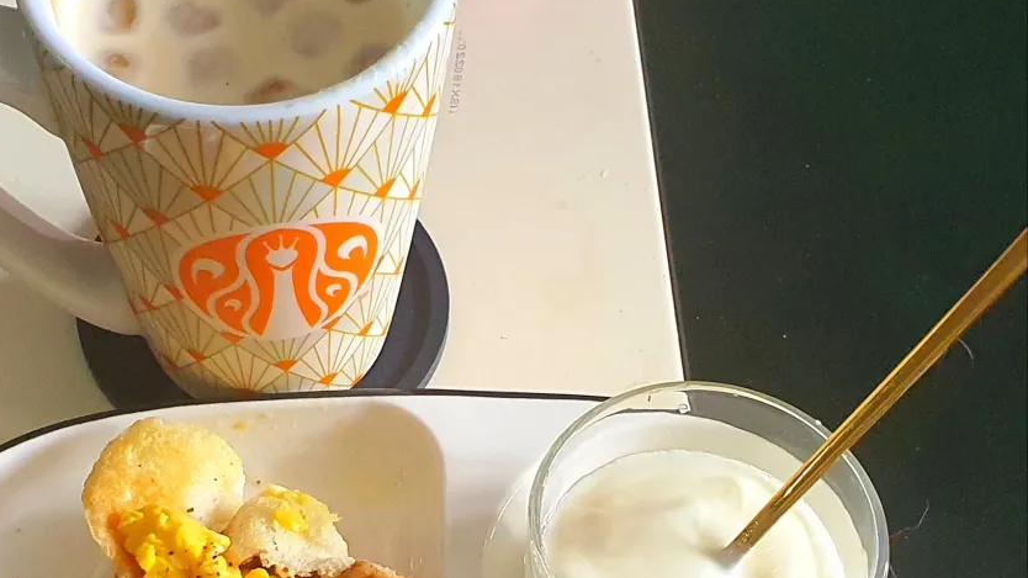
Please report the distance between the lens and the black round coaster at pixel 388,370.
about 50 cm
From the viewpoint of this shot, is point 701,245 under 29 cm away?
no
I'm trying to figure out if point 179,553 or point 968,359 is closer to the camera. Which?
point 179,553
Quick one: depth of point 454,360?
about 51 cm
